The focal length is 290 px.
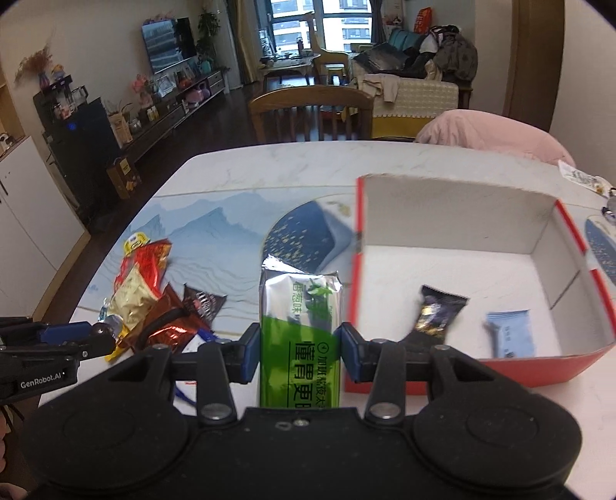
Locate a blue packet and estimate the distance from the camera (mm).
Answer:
[510, 332], 244 mm

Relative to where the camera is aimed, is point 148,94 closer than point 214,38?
Yes

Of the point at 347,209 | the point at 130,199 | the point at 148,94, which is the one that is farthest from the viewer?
the point at 148,94

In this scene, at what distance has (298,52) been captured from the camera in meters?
3.213

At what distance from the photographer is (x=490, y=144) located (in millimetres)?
632

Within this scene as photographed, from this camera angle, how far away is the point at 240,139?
8.238 ft

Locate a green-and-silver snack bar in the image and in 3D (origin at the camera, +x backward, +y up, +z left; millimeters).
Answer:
(300,327), at (-134, -31, 1)

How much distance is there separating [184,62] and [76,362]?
171.14 inches

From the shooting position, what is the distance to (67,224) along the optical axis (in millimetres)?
1540

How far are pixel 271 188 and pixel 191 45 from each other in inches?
167.31

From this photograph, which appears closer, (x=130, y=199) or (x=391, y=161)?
(x=391, y=161)

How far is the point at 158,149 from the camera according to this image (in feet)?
8.702

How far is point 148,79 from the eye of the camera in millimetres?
2463

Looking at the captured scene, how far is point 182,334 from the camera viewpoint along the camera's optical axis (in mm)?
286

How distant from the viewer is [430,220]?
0.334 meters

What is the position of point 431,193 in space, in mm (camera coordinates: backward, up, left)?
(-309, 81, -152)

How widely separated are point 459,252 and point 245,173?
16.66 inches

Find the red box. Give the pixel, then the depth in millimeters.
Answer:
[513,370], 168 millimeters

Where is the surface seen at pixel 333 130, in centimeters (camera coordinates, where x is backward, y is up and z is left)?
(-219.6, 108.5, -26.0)

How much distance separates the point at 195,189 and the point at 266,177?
6.01 inches

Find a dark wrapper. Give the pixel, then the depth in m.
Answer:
(435, 315), 0.267 m
